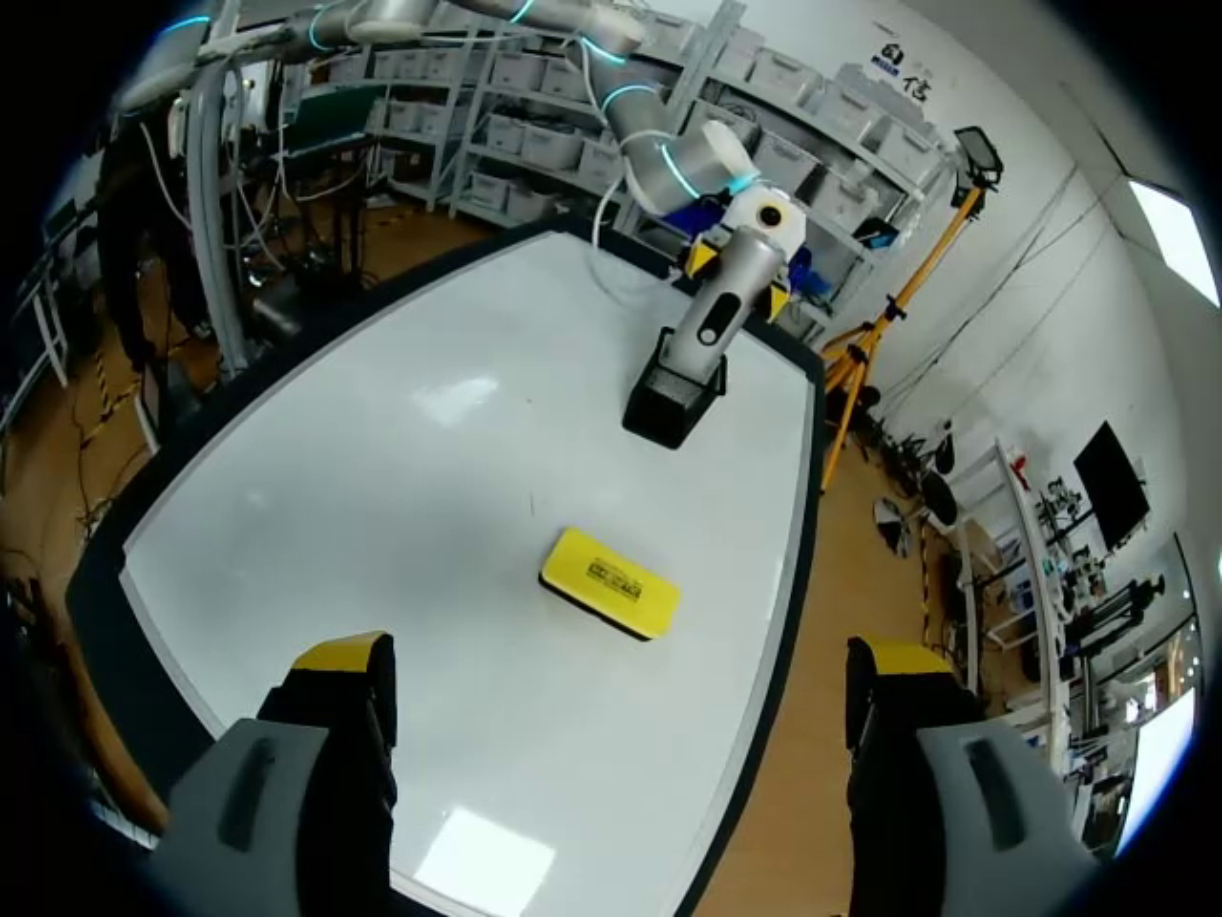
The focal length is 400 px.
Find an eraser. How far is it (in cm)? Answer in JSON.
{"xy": [608, 583], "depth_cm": 30.6}
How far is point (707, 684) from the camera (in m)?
0.306
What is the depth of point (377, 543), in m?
0.278
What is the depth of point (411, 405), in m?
0.362
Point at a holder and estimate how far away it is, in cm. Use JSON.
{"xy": [673, 402], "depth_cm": 40.3}
